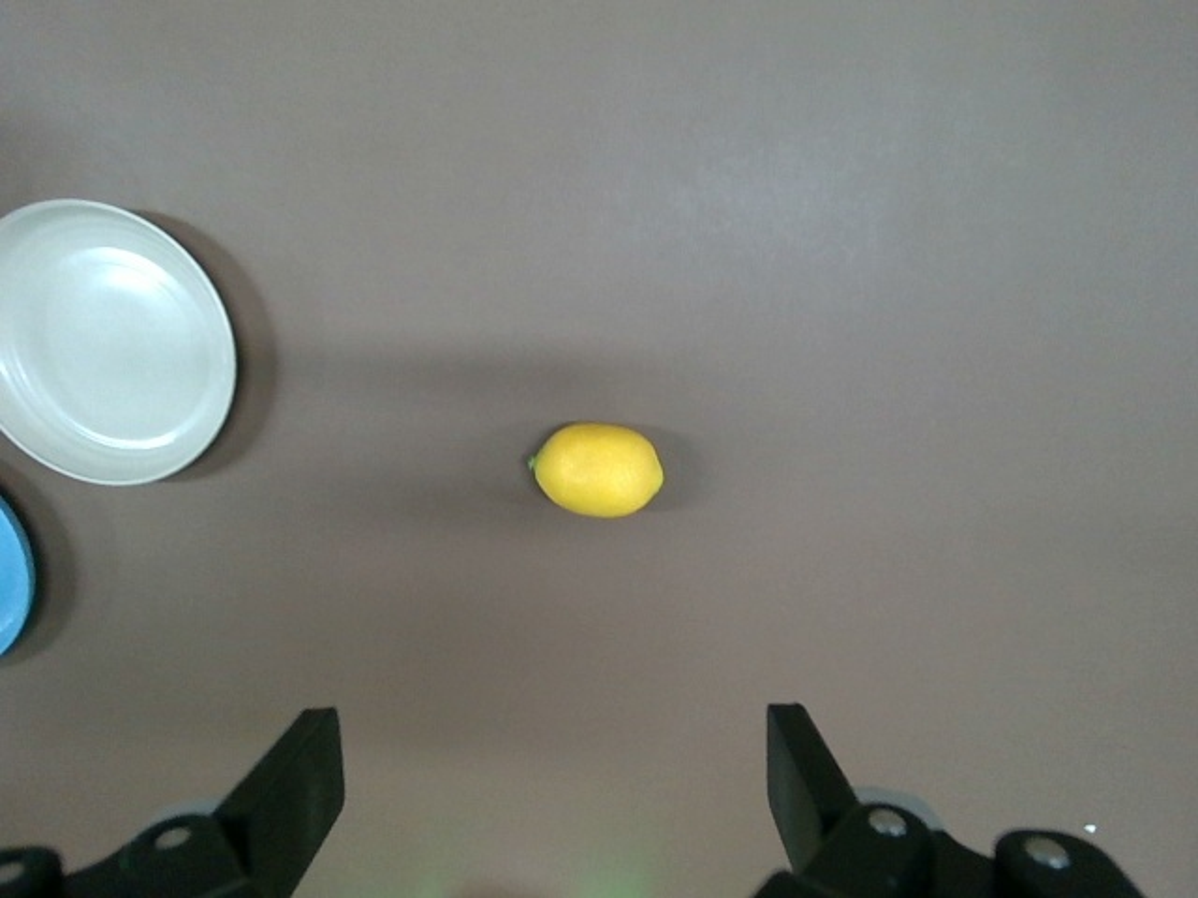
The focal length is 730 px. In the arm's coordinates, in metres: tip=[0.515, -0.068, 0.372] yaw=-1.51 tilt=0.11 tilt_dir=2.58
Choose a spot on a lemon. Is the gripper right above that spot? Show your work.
Lemon: at (596, 468)
Where the gripper would land: (614, 441)
Gap right in the image ≈ -0.011 m
Gap up in the image ≈ -0.016 m
Image right, in the arm's axes = (cos(yaw), sin(yaw)) = (cos(-1.51), sin(-1.51)) = (0.061, -0.998)
Image up, in the arm's axes = (-sin(yaw), cos(yaw)) = (0.998, 0.061)
Move = gap right * image right + gap up * image up = -0.011 * (0.061, -0.998) + (-0.016) * (0.998, 0.061) = (-0.017, 0.010) m
Target = tip + move = (0.515, -0.068) + (-0.017, 0.010) = (0.498, -0.058) m
Distance to move = sqrt((-0.017)^2 + 0.010^2) = 0.01972 m
Lined up (within 0.02 m)? 0.01972 < 0.02, so yes
